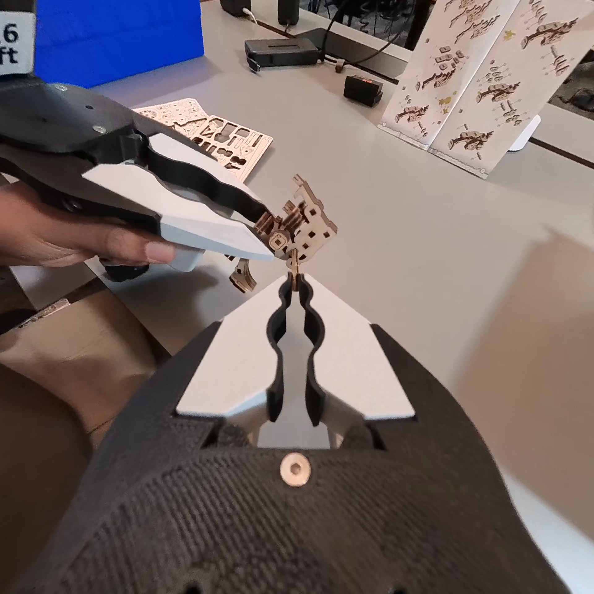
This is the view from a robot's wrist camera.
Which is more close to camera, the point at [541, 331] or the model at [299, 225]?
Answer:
The model at [299, 225]
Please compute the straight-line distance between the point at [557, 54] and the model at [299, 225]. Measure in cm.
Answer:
Around 38.1 cm
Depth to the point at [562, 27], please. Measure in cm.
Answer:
Around 26.4 cm
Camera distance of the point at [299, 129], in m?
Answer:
Around 0.368 m
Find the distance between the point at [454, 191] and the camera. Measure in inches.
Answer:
Around 12.8 in
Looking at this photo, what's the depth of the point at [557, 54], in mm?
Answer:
Around 271 mm
